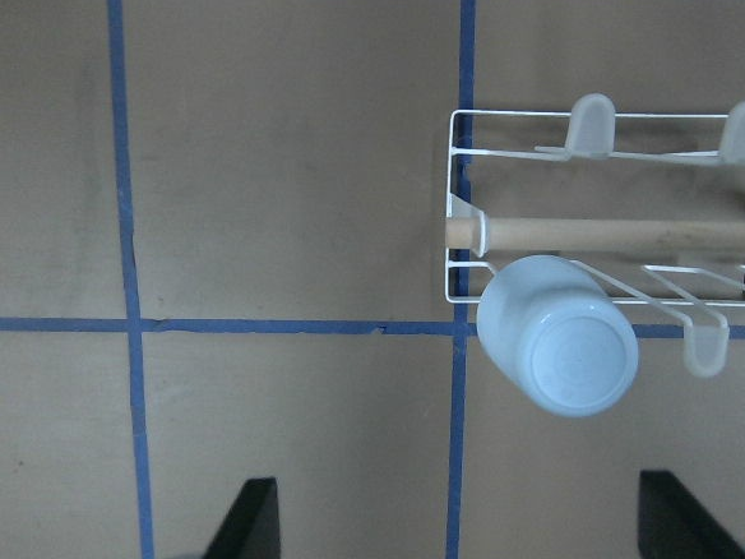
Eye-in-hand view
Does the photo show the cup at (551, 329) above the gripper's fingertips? Yes
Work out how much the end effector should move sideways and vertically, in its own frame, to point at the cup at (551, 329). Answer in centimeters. 5.1 centimeters to the right / 2.1 centimeters up
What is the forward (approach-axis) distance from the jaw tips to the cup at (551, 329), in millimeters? Approximately 113 millimeters
